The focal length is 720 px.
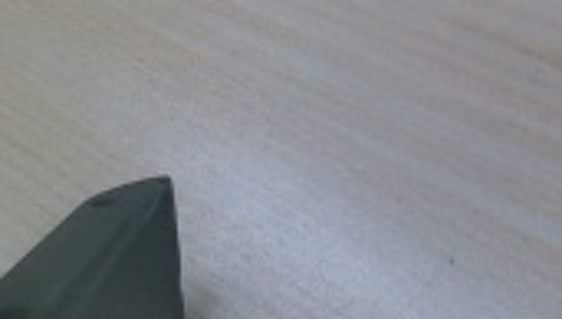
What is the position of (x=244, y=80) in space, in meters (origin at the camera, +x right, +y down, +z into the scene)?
(-0.006, -0.014, 0.129)

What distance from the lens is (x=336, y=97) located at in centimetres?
12.5

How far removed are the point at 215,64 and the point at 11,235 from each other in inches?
1.73

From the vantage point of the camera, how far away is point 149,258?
0.084 meters

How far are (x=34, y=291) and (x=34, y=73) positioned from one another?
0.244 ft

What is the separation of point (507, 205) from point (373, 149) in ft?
0.079

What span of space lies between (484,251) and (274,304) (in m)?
0.033

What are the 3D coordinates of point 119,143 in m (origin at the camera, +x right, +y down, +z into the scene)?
(-0.026, -0.003, 0.125)

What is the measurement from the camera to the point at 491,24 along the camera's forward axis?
12.9cm

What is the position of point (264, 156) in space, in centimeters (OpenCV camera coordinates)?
(-0.2, 0.0, 12.0)

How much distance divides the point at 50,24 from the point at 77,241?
75 mm

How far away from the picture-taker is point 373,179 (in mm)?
116

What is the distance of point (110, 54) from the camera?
135 millimetres

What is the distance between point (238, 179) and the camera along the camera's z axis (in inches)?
4.67

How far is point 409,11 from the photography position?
0.436ft

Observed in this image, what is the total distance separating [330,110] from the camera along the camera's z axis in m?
0.123

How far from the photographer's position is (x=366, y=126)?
12.1cm
